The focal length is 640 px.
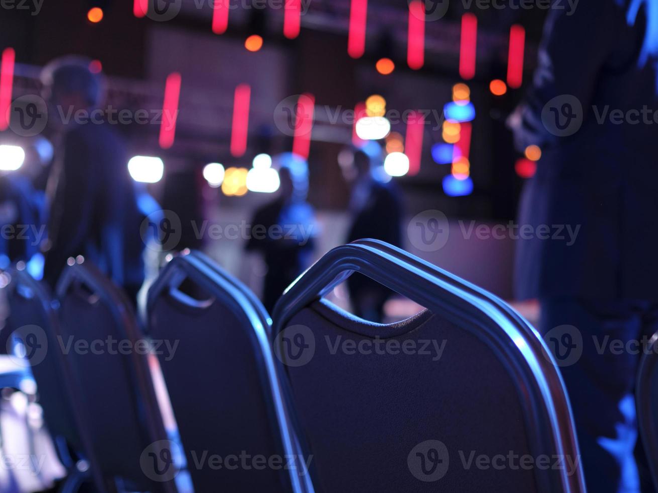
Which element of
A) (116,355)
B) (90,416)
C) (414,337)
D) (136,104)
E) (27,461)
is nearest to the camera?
(414,337)

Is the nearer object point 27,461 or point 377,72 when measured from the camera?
point 27,461

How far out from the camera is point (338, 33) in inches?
353

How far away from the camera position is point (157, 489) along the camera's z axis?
1.02 meters

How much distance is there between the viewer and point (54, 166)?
2.37 metres

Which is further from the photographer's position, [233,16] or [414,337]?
[233,16]

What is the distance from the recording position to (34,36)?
7418mm

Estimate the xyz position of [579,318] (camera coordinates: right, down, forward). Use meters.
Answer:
(0.55, 0.16, 1.38)

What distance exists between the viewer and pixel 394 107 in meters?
9.42

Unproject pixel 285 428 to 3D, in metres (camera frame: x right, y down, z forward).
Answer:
(-0.05, 0.21, 0.74)

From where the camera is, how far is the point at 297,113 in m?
8.58

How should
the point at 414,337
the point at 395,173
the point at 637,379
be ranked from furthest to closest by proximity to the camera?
the point at 395,173
the point at 414,337
the point at 637,379

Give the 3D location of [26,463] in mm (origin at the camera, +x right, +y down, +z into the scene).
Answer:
(-1112, 799, 2410)

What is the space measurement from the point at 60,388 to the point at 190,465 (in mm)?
545

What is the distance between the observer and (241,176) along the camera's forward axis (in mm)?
8051

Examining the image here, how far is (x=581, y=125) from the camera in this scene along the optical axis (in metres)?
1.40

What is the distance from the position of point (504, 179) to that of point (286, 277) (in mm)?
7224

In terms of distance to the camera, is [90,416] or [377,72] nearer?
[90,416]

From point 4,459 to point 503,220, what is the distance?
8.58m

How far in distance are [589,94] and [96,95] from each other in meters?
1.63

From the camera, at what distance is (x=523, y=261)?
1.50 meters

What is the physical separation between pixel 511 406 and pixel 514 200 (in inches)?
392

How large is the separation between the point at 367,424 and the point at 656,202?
1.05 metres
